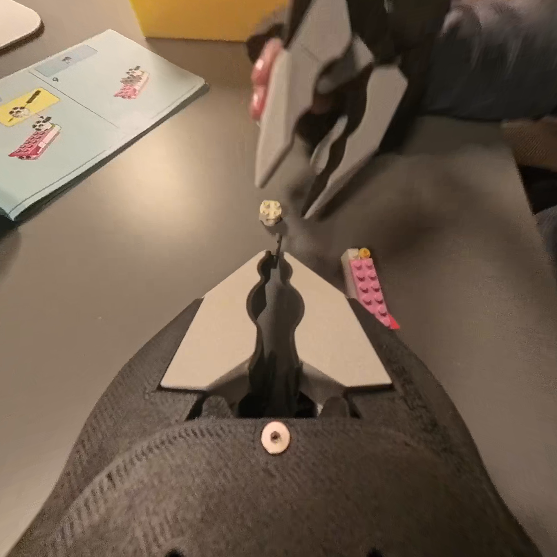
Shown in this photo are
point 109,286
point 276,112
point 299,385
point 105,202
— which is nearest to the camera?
point 299,385

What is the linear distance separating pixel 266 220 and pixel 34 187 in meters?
0.16

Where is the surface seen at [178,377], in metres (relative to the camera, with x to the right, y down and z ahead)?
(-0.028, 0.028, 0.066)

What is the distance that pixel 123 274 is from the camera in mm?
151

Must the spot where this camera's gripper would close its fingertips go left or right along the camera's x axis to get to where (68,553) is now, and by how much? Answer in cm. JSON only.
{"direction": "left", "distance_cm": 3.3}

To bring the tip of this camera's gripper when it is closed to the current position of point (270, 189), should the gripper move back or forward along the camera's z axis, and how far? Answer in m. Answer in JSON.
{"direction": "forward", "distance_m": 0.039}

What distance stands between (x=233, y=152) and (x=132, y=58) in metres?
0.15

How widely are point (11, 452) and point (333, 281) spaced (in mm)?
195

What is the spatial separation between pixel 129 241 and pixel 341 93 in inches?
7.27

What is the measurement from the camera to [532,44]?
20.4cm

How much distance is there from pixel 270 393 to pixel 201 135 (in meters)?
0.21

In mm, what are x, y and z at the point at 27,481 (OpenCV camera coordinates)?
(-118, 95, 110)

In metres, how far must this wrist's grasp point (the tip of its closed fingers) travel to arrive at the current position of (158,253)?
0.08

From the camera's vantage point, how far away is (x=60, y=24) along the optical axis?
0.23 metres

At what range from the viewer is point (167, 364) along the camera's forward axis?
69 millimetres

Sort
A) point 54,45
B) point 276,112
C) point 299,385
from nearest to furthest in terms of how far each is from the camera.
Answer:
point 299,385 → point 276,112 → point 54,45

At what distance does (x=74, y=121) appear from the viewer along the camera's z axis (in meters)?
0.19

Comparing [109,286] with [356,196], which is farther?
[356,196]

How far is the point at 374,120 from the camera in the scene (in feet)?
0.47

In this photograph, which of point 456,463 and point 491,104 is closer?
point 456,463

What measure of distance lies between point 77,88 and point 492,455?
0.41 metres

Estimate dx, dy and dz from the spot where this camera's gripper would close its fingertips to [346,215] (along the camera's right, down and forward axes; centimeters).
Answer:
(5.6, -3.7, 3.8)

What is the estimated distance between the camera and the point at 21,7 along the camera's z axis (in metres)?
0.23

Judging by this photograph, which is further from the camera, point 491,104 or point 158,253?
point 491,104

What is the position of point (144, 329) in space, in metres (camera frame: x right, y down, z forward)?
(-0.081, 0.031, 0.141)

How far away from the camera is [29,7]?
0.24 metres

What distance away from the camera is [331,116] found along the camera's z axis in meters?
0.19
